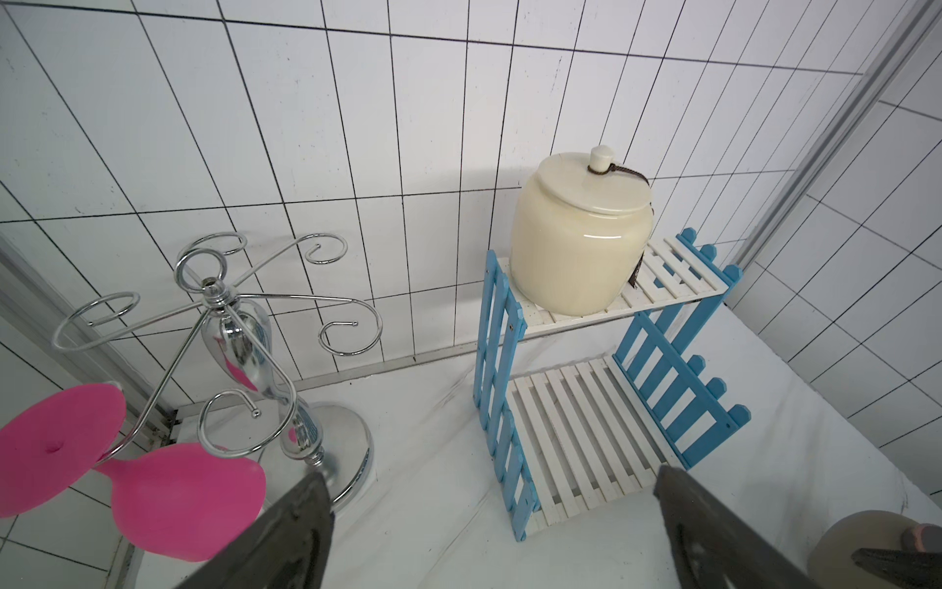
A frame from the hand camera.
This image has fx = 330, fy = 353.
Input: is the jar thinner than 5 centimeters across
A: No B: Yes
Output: A
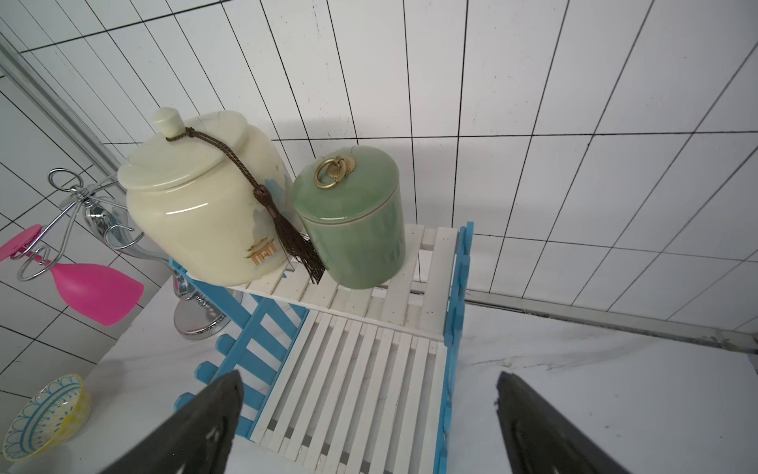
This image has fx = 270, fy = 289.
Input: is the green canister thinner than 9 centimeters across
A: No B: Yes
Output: B
